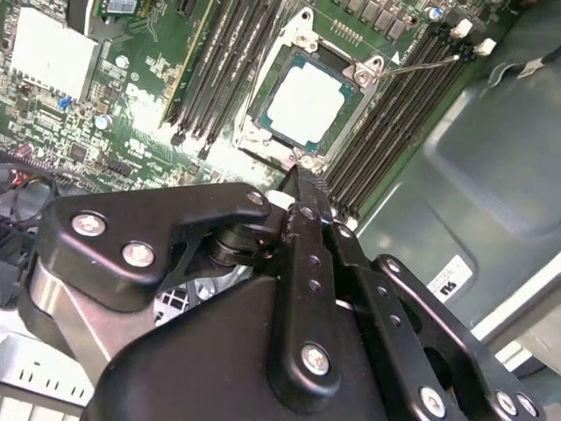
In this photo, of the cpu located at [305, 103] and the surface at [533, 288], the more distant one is the cpu located at [305, 103].
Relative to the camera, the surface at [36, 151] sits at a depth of 26.2cm.
